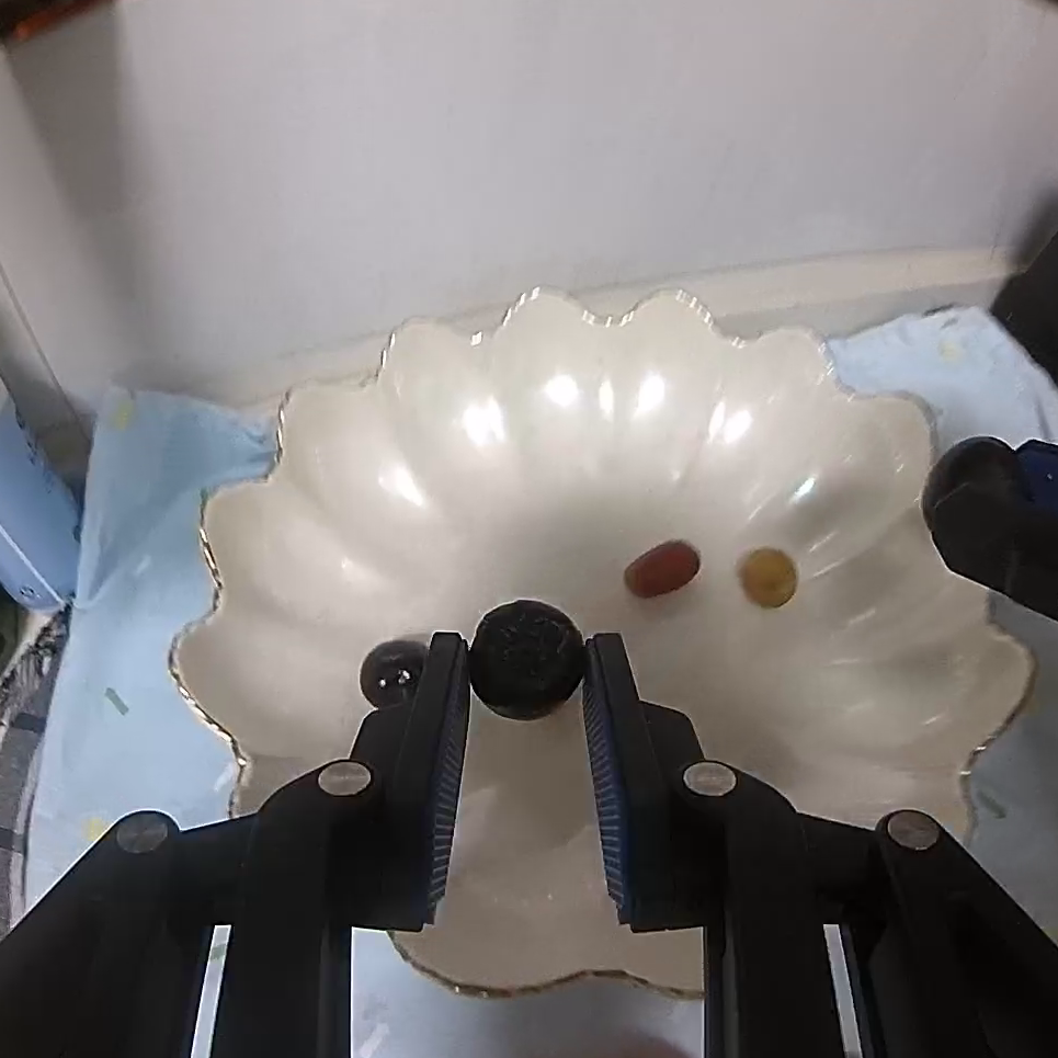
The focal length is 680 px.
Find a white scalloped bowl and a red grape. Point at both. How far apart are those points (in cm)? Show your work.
White scalloped bowl: at (337, 504), depth ≈ 27.0 cm
Red grape: at (661, 568), depth ≈ 25.7 cm
Difference in the image plane ≈ 13.3 cm
Depth difference = 27.0 - 25.7 = 1.3 cm
Total distance = √(difference in the image plane² + depth difference²) = √(13.3² + 1.3²) = 13.4 cm
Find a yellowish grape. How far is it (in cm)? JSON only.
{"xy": [769, 575], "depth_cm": 24.6}
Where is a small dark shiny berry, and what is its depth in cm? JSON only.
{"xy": [391, 667], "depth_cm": 22.4}
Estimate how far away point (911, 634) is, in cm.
21.1
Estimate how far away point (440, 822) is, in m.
0.078
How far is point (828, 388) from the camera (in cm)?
27.0
